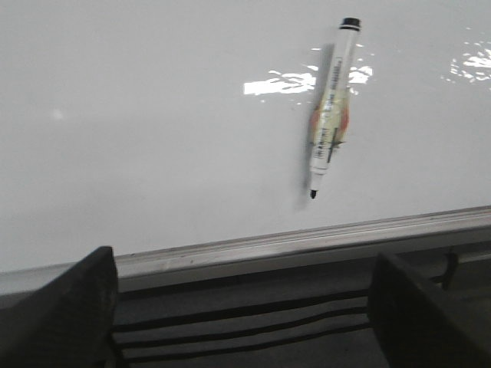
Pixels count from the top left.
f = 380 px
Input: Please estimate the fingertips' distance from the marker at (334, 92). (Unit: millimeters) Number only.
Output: 204
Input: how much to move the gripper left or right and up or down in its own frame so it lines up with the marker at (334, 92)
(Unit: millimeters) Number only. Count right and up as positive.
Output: 70, 25
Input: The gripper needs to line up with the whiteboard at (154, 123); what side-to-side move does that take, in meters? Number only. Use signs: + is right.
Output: -0.070
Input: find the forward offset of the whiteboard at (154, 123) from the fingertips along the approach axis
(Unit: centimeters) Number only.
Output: 20.0
